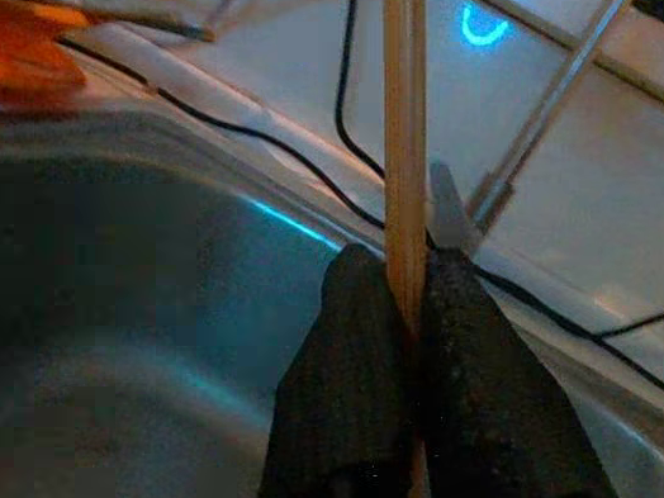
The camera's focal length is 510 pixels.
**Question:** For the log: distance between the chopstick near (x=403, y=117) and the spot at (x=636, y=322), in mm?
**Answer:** 424mm

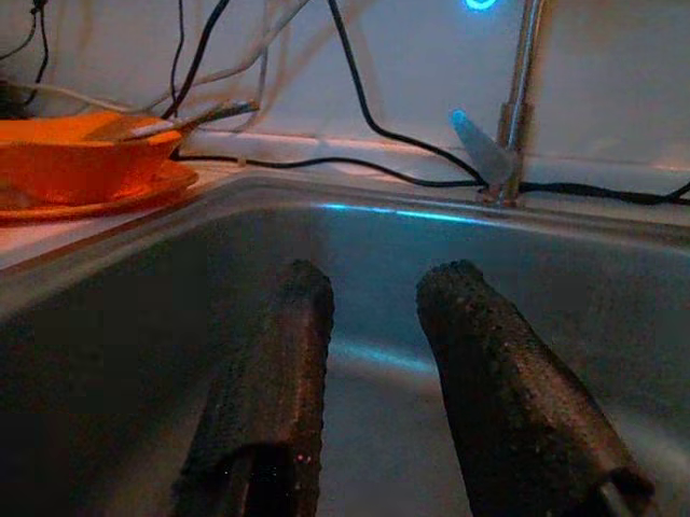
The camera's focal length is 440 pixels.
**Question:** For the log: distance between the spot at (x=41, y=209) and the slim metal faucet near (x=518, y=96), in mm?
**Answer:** 407mm

